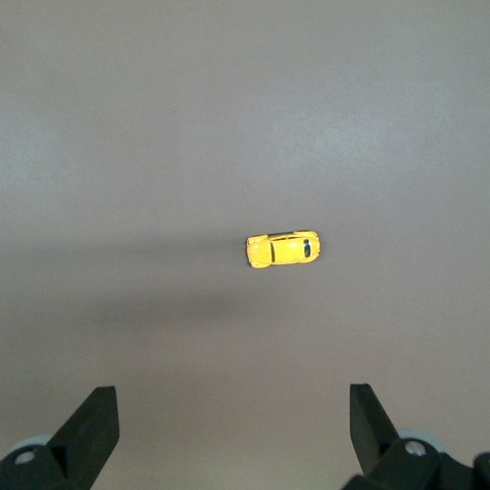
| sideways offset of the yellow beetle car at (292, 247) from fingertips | right by 2.3 inches |
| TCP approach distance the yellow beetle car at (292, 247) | 16.1 inches |
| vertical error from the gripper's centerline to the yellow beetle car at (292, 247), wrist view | up by 0.4 inches |
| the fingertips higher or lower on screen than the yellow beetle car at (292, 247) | lower |
